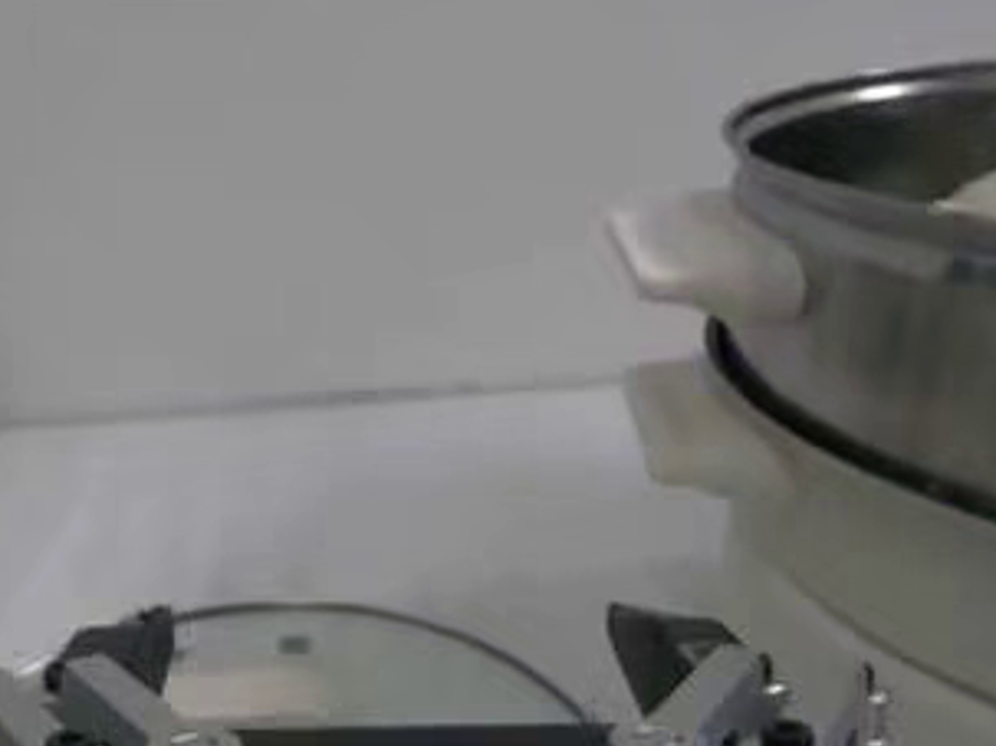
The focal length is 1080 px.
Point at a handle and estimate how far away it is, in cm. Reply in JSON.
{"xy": [705, 257], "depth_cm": 31.2}
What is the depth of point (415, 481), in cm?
60.5
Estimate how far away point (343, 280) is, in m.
0.68
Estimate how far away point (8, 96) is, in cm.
63.7
